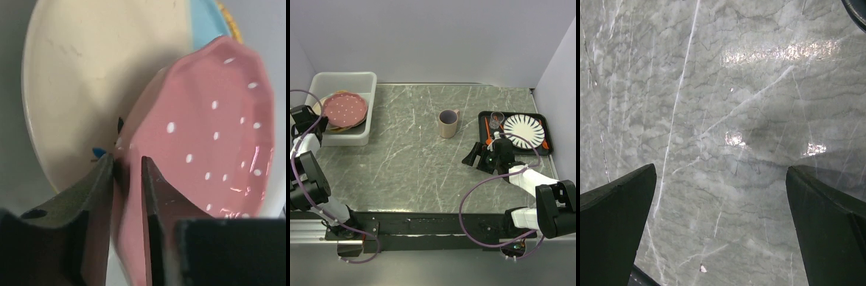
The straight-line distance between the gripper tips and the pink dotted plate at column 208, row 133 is eight centimetres.
